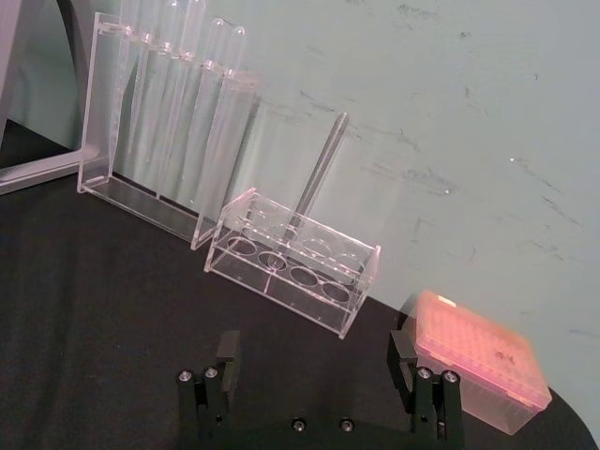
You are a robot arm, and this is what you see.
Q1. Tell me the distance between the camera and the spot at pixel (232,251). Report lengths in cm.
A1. 39.1 cm.

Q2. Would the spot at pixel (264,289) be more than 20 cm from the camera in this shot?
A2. Yep.

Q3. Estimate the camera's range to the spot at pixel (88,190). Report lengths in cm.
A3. 40.9 cm.

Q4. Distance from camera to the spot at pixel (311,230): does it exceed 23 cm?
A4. Yep.

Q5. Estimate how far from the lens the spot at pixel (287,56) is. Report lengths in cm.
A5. 36.7 cm.

